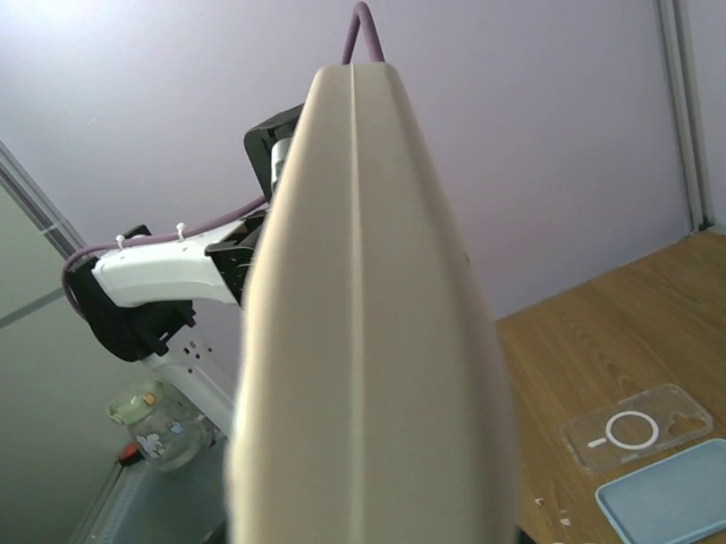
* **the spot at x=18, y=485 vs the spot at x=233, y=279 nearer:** The spot at x=233, y=279
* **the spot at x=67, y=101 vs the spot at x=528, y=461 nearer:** The spot at x=528, y=461
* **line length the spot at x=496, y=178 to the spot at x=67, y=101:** 68.7 centimeters
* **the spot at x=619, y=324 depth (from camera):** 66.9 centimeters
